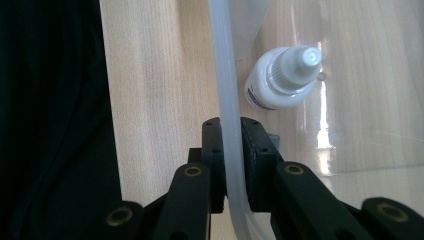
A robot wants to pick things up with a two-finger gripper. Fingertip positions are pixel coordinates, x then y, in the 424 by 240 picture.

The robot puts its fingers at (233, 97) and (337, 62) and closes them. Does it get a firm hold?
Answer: Yes

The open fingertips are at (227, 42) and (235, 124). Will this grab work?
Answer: No

